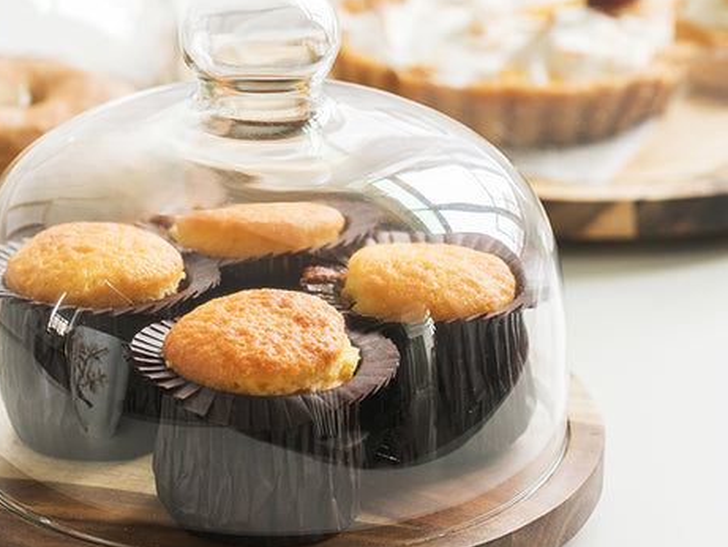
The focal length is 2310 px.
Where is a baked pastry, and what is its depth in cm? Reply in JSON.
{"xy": [507, 52], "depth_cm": 97.5}
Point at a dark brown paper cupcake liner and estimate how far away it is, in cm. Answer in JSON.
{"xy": [261, 452], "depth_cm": 64.4}
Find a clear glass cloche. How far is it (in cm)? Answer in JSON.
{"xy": [259, 304], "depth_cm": 65.5}
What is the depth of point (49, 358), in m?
0.674
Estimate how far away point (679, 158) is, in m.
0.941
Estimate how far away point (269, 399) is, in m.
0.637
